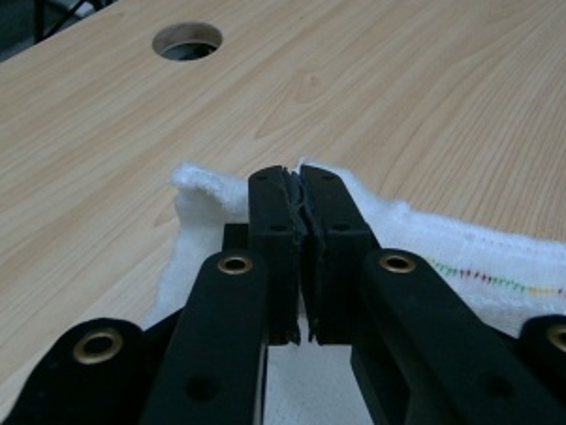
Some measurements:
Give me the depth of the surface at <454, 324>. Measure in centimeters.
Roughly 6.1 centimeters from the viewpoint.
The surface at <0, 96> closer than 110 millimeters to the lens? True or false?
false
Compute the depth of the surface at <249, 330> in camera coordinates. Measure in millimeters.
It's roughly 61 millimeters from the lens.
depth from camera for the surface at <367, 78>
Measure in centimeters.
It's 26.4 centimeters away.
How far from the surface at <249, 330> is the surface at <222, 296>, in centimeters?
Just about 0.9 centimeters.
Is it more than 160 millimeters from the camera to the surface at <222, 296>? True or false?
false
